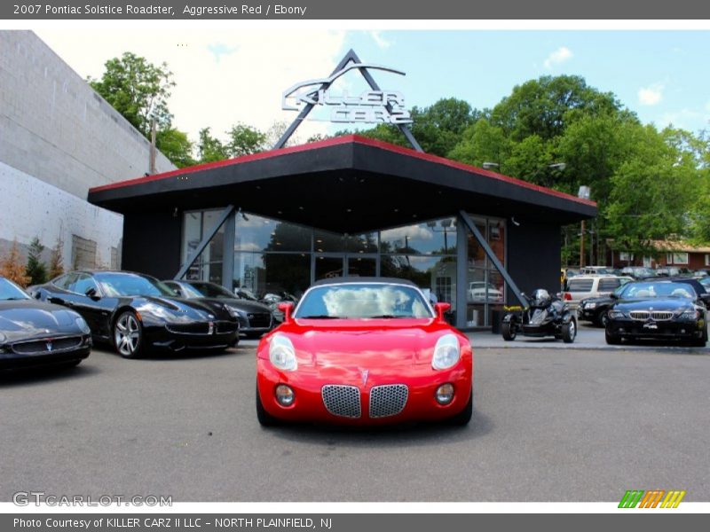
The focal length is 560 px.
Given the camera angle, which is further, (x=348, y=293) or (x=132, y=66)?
(x=132, y=66)

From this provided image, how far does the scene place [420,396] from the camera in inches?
174

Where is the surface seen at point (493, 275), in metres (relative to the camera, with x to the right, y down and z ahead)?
(4.67, 0.31, 19.02)

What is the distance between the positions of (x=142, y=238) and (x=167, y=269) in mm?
1530

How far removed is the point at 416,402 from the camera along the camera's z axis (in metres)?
4.42

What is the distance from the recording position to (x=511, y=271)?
62.7 ft

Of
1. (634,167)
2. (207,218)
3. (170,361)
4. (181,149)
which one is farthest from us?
(181,149)

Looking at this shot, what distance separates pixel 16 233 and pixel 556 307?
593 inches

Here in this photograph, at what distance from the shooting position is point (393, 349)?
4.67 meters

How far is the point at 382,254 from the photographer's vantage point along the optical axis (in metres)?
19.9

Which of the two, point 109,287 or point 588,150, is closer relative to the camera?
point 109,287

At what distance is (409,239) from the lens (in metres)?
19.4

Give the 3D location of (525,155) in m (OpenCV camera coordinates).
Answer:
(14.16, -9.15, 46.81)

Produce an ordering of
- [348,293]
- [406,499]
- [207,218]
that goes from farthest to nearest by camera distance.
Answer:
[207,218] > [348,293] > [406,499]

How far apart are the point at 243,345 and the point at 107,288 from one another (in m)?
2.97

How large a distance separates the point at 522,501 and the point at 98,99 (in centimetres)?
2466

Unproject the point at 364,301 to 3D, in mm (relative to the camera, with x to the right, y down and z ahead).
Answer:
(98, 369, 5953)

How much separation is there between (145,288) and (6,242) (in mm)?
8141

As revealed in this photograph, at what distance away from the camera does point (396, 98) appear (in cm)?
1669

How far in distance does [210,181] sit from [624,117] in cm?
4770

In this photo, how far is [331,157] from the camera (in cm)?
1210

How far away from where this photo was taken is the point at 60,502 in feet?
10.8

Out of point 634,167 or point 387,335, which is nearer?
point 387,335
